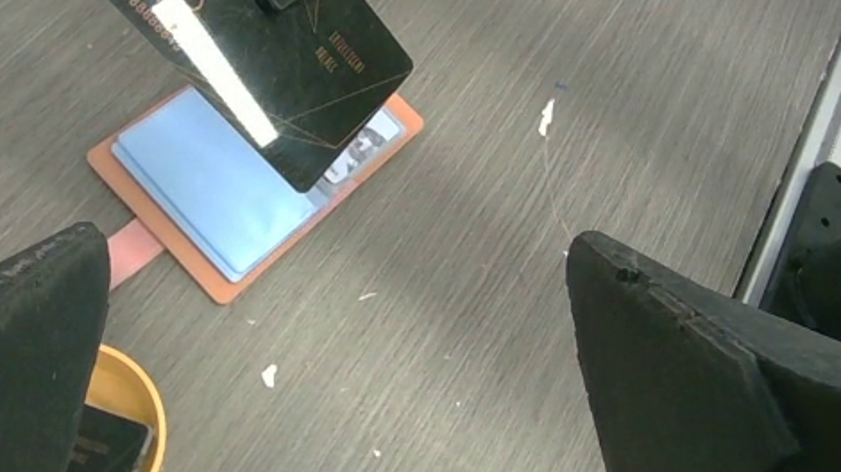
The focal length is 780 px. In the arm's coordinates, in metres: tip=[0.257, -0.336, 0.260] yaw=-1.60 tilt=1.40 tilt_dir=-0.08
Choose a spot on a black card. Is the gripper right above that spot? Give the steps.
Black card: at (299, 70)
Going straight down, the gripper lands at: (215, 443)
Error right in the picture ≈ -0.001 m
Error up in the picture ≈ 0.068 m
Picture right, in the arm's axes = (cos(yaw), sin(yaw)) = (cos(-1.60), sin(-1.60)) = (-0.029, -1.000)
Picture up, in the arm's axes = (-sin(yaw), cos(yaw)) = (1.000, -0.029)
Move = error right · picture right + error up · picture up = -0.001 · (-0.029, -1.000) + 0.068 · (1.000, -0.029) = (0.068, -0.001) m
New position = tip + move = (0.257, -0.336) + (0.068, -0.001) = (0.325, -0.337) m
Length of the move = √(0.068² + (-0.001)²) = 0.068 m
Lined up (within 0.02 m)? 0.068 ≥ 0.02, so no
